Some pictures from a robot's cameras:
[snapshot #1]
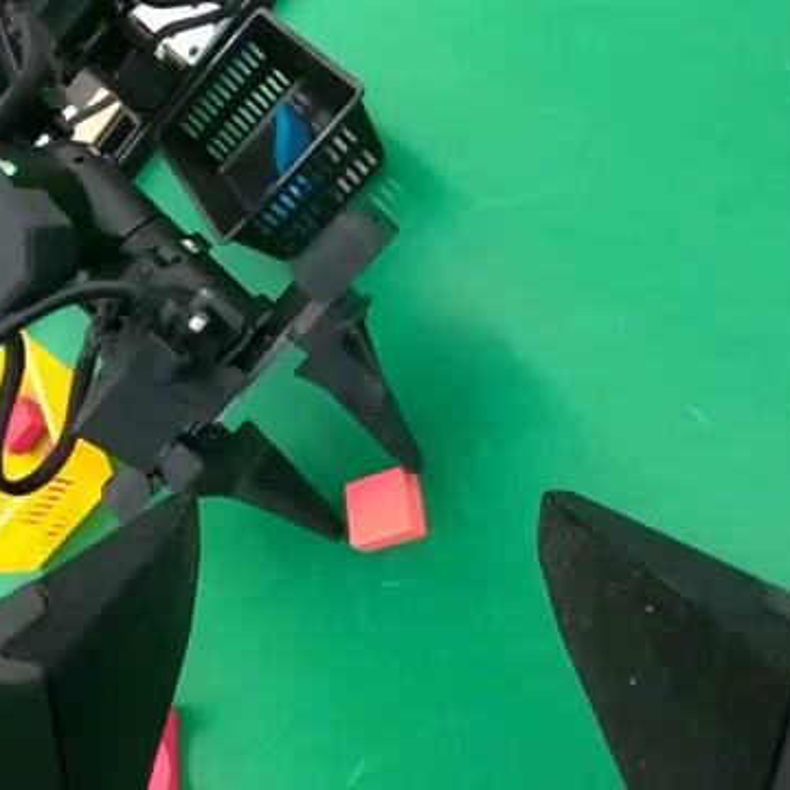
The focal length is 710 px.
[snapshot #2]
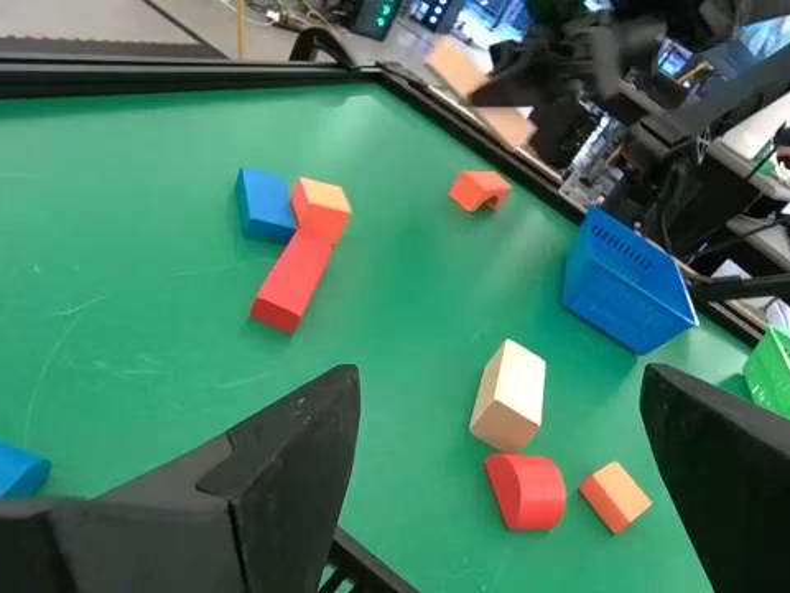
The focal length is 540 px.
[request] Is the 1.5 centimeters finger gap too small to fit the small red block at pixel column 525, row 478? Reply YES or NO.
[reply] YES
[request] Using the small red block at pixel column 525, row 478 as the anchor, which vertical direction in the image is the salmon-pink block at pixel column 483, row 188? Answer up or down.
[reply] up
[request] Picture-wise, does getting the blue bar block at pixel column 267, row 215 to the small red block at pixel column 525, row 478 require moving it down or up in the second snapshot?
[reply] down
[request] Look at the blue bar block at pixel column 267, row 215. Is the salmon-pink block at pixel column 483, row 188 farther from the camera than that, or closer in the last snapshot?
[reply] farther
